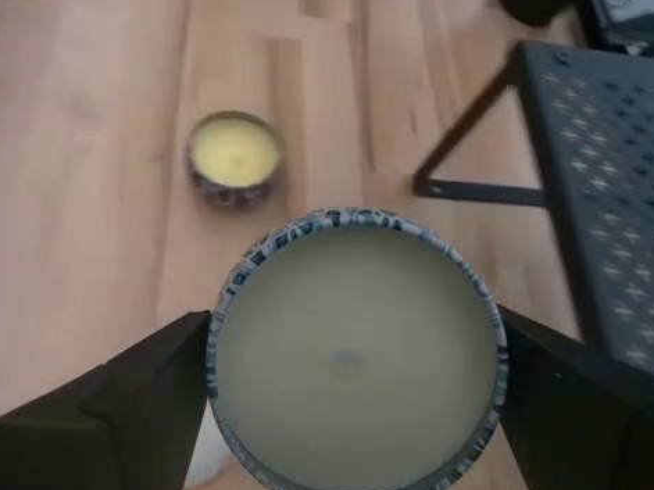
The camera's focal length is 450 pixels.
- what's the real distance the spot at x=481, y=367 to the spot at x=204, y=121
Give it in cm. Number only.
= 24.7
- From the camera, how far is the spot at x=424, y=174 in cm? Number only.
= 32.5
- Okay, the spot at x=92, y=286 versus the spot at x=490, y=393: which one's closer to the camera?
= spot at x=490, y=393
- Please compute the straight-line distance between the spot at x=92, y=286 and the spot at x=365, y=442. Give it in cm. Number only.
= 22.5
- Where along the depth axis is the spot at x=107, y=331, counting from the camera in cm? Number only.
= 25.3
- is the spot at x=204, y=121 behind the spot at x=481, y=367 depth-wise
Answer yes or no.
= yes
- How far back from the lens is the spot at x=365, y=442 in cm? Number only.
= 9.1
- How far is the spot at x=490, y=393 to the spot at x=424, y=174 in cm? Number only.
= 25.0
